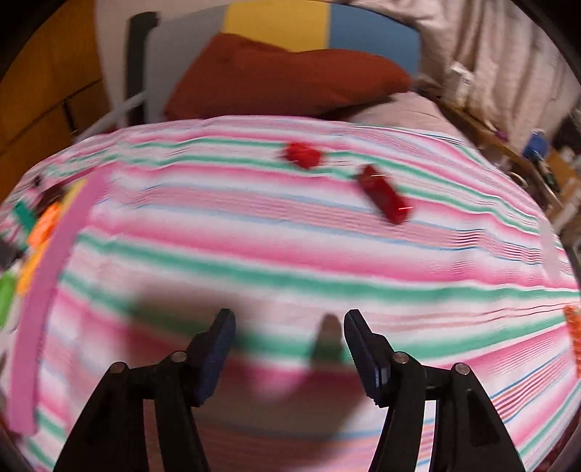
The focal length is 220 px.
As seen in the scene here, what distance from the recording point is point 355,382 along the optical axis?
0.364 ft

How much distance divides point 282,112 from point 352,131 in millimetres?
164

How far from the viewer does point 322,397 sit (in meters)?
0.105

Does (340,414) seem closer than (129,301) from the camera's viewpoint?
Yes

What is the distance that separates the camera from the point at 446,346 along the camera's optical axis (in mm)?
124

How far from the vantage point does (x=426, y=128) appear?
363 mm

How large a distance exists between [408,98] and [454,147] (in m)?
0.229

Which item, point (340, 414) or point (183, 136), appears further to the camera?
point (183, 136)

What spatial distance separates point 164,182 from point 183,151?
0.066m

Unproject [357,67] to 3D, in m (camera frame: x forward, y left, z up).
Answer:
(0.329, -0.143, 0.391)

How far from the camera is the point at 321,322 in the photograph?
0.436 feet

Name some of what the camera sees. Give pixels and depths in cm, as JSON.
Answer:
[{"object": "longer red car", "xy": [382, 198], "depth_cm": 19.1}, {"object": "red block", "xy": [303, 154], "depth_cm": 22.0}]

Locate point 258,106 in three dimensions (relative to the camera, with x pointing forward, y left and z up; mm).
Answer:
(360, 60, 285)

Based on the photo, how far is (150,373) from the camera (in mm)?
65

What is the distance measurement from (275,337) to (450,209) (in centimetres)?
24.6

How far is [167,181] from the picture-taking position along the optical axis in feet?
0.661

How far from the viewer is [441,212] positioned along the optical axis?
0.210m

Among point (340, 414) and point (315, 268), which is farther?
point (315, 268)
